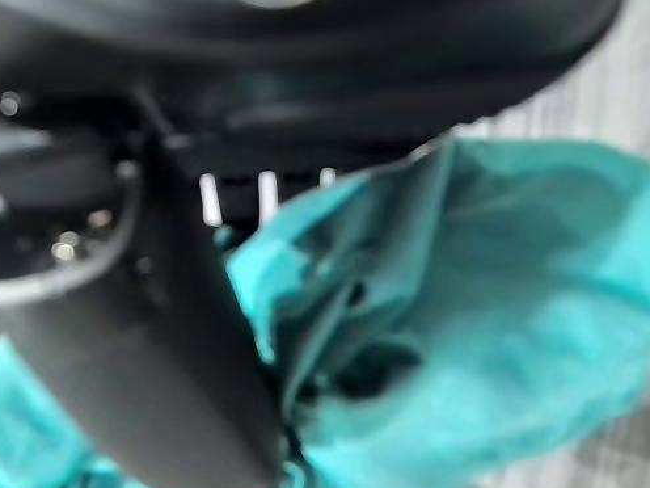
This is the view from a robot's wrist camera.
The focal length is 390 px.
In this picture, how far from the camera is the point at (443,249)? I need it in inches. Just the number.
4.1

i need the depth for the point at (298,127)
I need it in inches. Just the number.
2.4

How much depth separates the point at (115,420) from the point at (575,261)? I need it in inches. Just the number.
1.2

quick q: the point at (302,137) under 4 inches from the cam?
Yes.

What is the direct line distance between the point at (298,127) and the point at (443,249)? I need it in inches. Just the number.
2.3

